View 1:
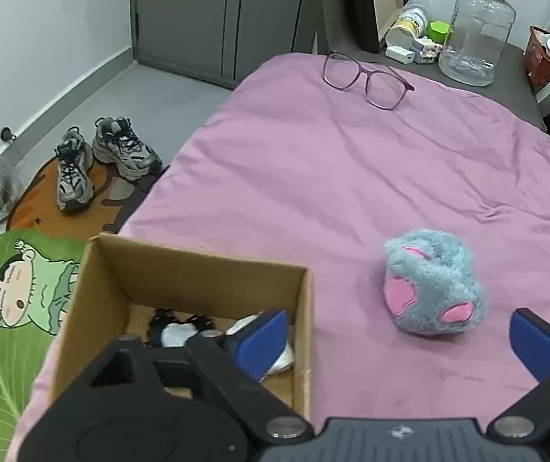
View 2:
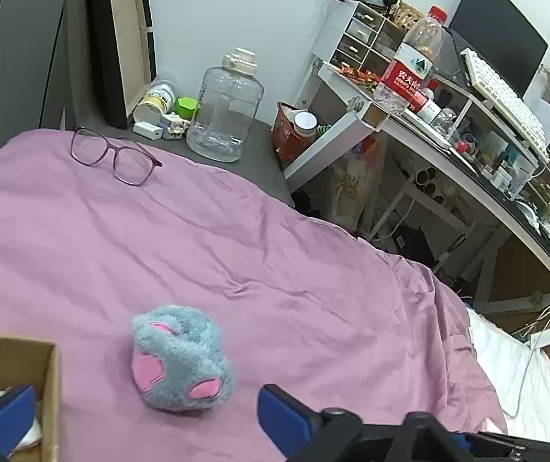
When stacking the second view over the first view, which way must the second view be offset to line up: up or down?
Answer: up
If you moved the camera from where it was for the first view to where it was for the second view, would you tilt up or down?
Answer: up
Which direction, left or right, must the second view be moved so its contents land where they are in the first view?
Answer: right
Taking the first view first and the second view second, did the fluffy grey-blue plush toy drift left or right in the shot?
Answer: left
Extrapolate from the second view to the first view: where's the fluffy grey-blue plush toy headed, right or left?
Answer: right
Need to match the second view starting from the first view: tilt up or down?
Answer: up
